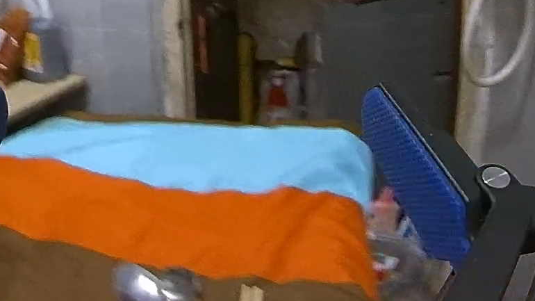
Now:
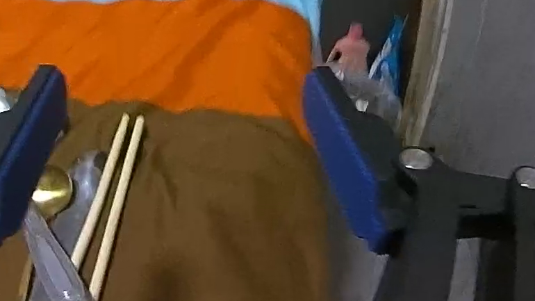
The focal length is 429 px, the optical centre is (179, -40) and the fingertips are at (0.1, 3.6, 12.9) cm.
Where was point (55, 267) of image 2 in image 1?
out of view
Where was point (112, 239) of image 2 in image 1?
out of view
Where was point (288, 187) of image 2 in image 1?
out of view
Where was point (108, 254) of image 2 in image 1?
out of view
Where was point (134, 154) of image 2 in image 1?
out of view
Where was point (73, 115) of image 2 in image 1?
[201, 285]
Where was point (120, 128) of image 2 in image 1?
[243, 295]
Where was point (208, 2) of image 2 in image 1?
[290, 197]
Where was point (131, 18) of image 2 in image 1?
[228, 208]
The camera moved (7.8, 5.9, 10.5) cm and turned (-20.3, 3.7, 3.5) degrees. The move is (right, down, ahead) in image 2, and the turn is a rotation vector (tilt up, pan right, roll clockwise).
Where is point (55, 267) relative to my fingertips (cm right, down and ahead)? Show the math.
In image 1: out of view, so can't triangulate
Depth ≈ 14.1 cm
Right of the camera ≈ -5.3 cm
Down from the camera ≈ 13.0 cm
Offset = (right, down, depth) − fingertips = (-5.3, 13.0, 14.1) − (0.1, 3.6, 12.9) = (-5.4, 9.4, 1.2) cm
If I closed now, would that point be between the fingertips? no
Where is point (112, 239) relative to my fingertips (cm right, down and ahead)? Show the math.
In image 1: out of view, so can't triangulate
Depth ≈ 15.9 cm
Right of the camera ≈ -3.0 cm
Down from the camera ≈ 12.4 cm
Offset = (right, down, depth) − fingertips = (-3.0, 12.4, 15.9) − (0.1, 3.6, 12.9) = (-3.1, 8.8, 3.0) cm
If I closed now, would that point be between the fingertips? no
